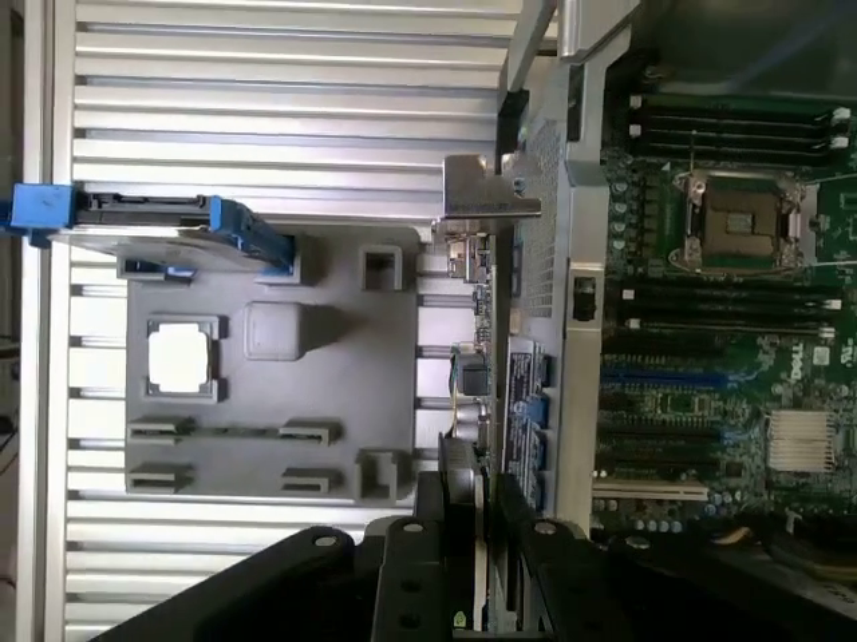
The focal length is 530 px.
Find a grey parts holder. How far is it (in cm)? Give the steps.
Pixel: (308, 417)
Edges: (128, 359), (414, 366)
Size in the image = √((414 − 128)² + (366 − 359)²) = 286 px
Physical size ≈ 21.5 cm
Distance = focal length × physical size / size in the image = 530 × 21.5 / 286 = 39.8 cm
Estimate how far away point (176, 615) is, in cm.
7.6
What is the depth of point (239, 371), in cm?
39.4
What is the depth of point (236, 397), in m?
0.394
